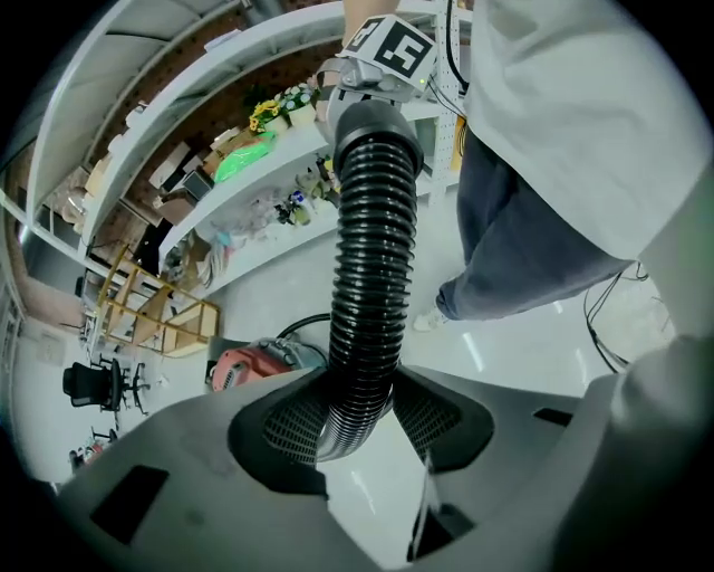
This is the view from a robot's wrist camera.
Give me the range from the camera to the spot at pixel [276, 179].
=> About 106.5cm
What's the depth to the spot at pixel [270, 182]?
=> About 106.8cm
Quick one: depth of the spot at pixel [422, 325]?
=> About 70.7cm
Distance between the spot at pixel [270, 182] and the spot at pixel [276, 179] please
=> About 5.0cm
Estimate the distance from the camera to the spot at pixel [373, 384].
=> About 9.6cm
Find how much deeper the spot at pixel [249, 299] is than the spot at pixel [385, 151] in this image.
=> About 92.6cm
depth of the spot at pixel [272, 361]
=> About 43.1cm
